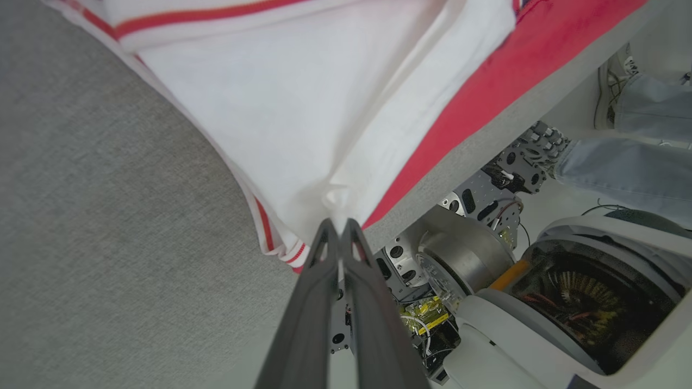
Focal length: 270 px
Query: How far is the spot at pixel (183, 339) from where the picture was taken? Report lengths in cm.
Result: Around 16.8 centimeters
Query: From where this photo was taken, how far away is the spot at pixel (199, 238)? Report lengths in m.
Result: Around 0.147 meters
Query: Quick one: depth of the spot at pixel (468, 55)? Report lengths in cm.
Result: Around 13.1 centimeters
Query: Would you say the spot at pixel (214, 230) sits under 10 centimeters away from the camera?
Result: No
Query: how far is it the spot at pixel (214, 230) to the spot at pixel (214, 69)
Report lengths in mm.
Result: Around 84 millimeters
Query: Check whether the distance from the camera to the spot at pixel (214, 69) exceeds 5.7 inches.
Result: No
